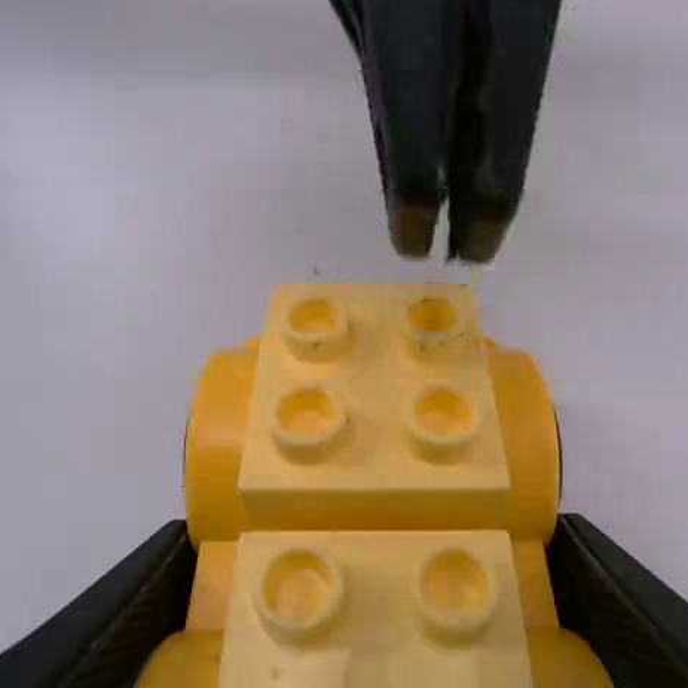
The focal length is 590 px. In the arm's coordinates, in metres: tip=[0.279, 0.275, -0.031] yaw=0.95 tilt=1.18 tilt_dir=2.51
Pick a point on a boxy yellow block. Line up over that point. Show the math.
Boxy yellow block: at (354, 609)
Where the gripper would land: (382, 551)
Error right in the picture ≈ -0.004 m
Error up in the picture ≈ -0.017 m
Picture right, in the arm's axes = (cos(yaw), sin(yaw)) = (cos(0.95), sin(0.95)) = (0.582, 0.813)
Picture up, in the arm's axes = (-sin(yaw), cos(yaw)) = (-0.813, 0.582)
Move = error right × picture right + error up × picture up = -0.004 × (0.582, 0.813) + (-0.017) × (-0.813, 0.582) = (0.011, -0.013) m
New position = tip + move = (0.279, 0.275) + (0.011, -0.013) = (0.290, 0.262) m
Distance to move = √(0.011² + (-0.013)²) = 0.017 m
Already lined up (within 0.02 m)? 0.017 < 0.02, so yes
